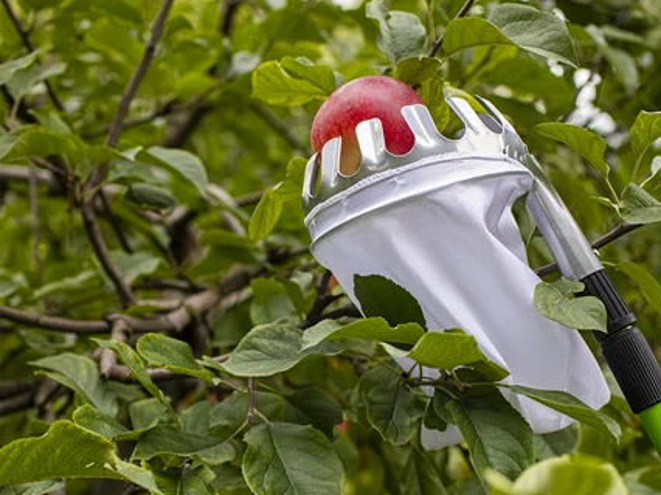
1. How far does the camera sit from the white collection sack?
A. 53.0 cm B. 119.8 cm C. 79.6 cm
C.
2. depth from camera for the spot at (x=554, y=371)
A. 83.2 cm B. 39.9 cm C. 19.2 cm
A.
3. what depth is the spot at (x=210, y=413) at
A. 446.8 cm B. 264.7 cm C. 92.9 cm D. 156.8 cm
C.
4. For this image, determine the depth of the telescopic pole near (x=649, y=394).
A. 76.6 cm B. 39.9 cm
A.
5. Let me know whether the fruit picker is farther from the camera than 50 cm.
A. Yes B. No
A.
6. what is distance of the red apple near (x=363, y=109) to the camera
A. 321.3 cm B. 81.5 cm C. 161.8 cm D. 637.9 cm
B.
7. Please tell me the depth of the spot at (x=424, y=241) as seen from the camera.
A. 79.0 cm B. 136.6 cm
A.
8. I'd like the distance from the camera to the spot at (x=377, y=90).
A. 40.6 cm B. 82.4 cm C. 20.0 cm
B.
